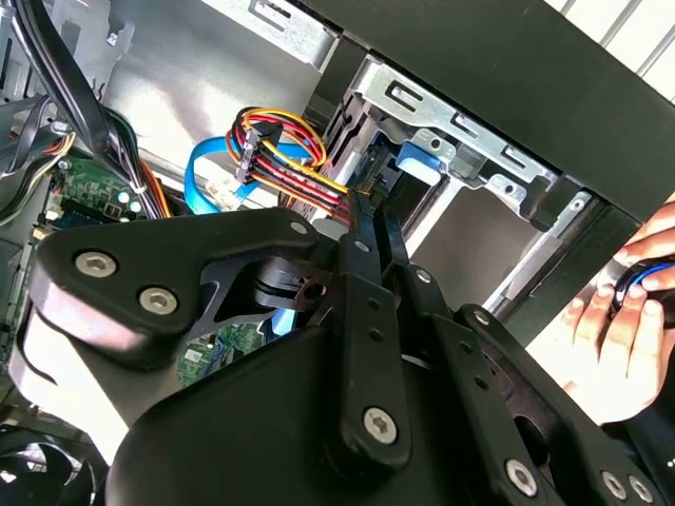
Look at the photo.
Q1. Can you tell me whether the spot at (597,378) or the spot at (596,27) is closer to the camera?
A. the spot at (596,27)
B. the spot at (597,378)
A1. A

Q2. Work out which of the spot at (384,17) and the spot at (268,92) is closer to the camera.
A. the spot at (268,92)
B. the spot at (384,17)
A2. B

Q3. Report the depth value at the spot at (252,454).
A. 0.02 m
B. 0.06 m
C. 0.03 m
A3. B

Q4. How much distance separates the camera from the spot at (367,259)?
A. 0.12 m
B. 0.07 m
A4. A

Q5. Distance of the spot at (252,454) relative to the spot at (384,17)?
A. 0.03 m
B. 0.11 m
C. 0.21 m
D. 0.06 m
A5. B

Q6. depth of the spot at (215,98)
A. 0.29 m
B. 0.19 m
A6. A

